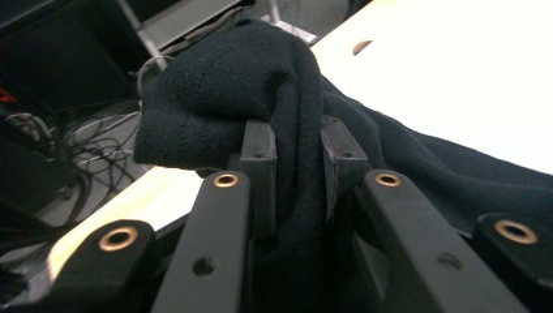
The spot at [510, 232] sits 0.064 meters from the camera.
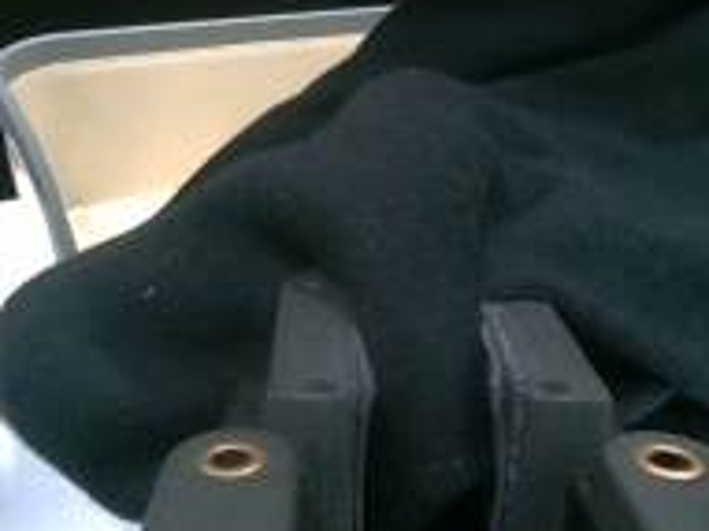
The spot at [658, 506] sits 0.067 meters from the camera.
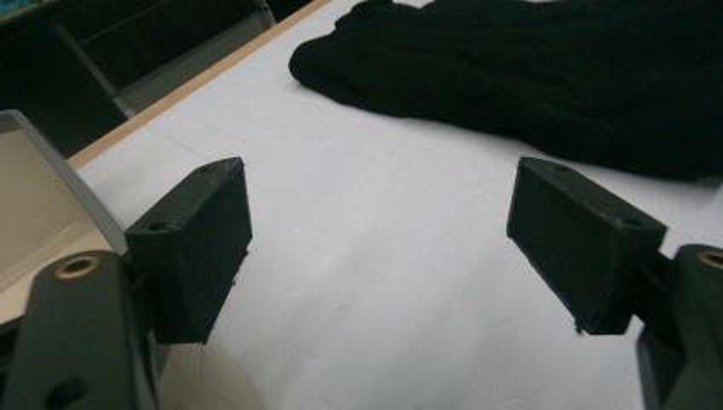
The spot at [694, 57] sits 0.218 meters from the camera.
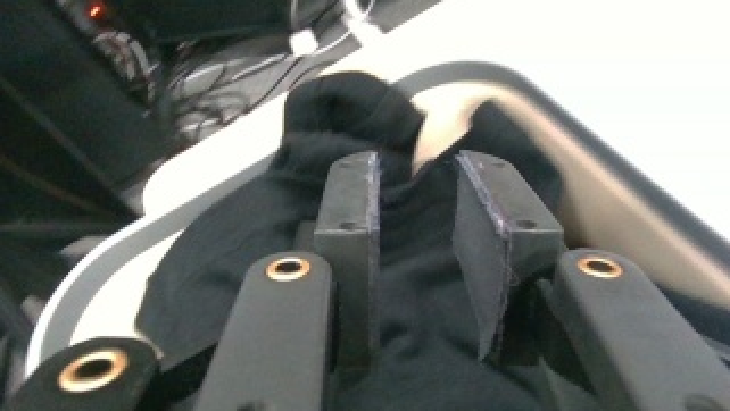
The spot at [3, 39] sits 1.083 meters from the camera.
